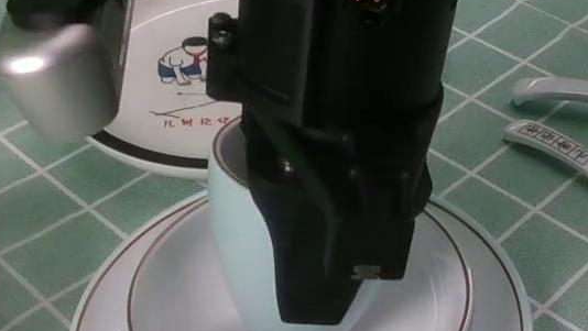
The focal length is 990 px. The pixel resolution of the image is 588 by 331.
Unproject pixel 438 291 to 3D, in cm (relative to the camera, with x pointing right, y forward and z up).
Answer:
(5.5, 37.4, -4.8)

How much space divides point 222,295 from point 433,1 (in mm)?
181

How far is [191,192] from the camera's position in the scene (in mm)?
483

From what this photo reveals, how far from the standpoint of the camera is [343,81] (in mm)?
264

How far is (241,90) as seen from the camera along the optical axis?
11.21 inches

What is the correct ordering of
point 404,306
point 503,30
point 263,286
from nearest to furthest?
point 263,286 < point 404,306 < point 503,30

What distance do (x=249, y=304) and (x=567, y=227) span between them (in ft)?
0.559

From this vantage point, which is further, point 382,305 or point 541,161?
point 541,161

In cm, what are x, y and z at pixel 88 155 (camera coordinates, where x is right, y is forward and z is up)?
(-10.2, 51.1, 0.5)

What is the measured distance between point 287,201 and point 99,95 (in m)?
0.078

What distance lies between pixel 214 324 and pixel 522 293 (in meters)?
0.123

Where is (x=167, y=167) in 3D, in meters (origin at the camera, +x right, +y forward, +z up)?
(-0.057, 0.465, -0.001)

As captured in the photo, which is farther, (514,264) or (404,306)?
(514,264)

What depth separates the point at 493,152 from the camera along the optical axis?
496mm

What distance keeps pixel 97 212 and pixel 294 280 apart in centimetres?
18.2

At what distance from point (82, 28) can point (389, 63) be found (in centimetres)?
7.9

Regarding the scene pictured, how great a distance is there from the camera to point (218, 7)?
59.7 cm

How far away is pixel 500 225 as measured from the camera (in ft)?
1.492

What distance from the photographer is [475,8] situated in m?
0.600

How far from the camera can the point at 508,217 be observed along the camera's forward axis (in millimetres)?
458

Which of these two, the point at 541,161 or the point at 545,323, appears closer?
the point at 545,323

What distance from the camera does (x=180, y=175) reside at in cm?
46.6

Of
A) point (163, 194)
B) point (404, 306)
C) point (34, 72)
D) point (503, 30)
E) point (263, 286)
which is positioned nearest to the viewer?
point (34, 72)
